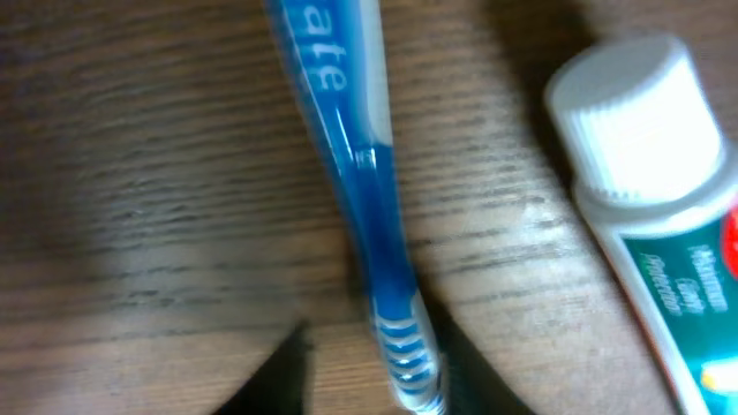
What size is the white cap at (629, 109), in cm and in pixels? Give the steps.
Real size ≈ 2.4 cm
Edge pixels: (604, 44), (665, 200)
Size in pixels = √((665 − 604)² + (200 − 44)²) = 168 px
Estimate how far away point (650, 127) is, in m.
0.05
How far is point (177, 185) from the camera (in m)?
0.08
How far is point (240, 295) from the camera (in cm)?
9.1
